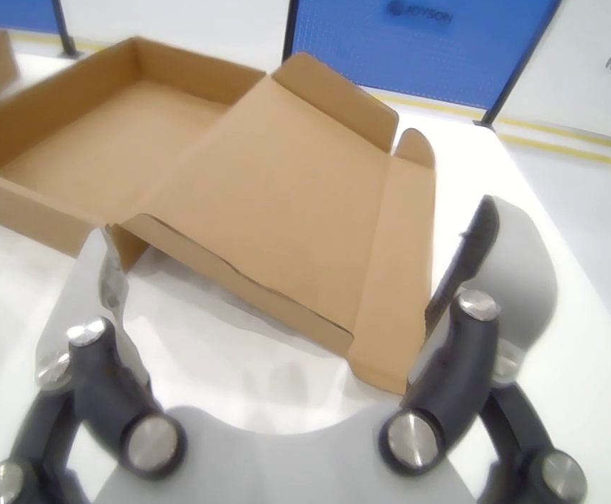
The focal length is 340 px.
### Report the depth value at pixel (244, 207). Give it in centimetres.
29.3 cm

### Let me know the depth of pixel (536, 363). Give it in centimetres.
32.0 cm

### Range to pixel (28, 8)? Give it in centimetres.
188.8 cm

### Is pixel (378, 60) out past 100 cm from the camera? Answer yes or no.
yes

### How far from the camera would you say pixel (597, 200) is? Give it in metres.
2.176 m

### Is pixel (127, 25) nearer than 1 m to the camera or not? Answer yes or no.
no

